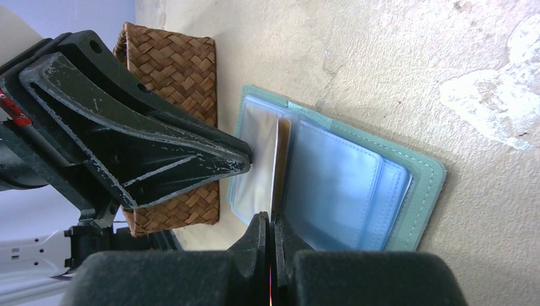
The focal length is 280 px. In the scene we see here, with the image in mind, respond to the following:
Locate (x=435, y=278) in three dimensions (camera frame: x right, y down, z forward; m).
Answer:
(0.018, 0.014, 0.031)

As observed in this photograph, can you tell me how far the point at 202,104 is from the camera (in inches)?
10.18

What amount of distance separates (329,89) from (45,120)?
14.2 cm

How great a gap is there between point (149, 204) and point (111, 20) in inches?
26.14

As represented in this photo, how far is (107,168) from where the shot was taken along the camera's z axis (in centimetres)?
15.9

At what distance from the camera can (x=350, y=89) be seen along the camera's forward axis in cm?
13.7

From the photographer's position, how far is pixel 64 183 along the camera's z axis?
0.496 feet

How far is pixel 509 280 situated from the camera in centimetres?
8.8

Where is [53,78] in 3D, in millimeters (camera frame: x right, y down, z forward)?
(-101, -36, 125)

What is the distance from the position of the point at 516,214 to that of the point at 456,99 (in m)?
0.04

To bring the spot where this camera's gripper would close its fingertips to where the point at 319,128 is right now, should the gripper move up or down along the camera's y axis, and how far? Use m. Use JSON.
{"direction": "up", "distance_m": 0.051}

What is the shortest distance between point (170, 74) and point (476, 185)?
0.23 metres

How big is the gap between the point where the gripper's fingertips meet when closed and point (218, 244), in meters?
0.17

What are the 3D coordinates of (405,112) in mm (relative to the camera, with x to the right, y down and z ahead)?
(54, -18, 114)

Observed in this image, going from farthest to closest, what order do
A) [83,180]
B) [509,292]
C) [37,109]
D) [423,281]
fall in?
[83,180] → [37,109] → [509,292] → [423,281]

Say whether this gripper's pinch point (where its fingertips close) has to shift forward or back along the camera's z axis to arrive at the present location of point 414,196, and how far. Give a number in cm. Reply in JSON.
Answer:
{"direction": "back", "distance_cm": 3.5}

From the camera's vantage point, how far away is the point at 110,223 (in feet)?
0.56

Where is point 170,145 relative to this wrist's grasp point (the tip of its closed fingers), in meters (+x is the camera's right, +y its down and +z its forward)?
(-0.062, -0.042, 0.023)

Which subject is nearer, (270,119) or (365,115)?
(365,115)

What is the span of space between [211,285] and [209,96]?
0.818ft

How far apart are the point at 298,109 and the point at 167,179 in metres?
0.10

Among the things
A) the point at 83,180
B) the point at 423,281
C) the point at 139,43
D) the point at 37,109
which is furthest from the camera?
the point at 139,43

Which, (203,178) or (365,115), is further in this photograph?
(203,178)

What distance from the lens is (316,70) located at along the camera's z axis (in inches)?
6.14

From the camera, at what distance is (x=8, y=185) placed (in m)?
0.17

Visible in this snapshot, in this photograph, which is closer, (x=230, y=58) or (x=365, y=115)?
(x=365, y=115)

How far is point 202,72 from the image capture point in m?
0.26
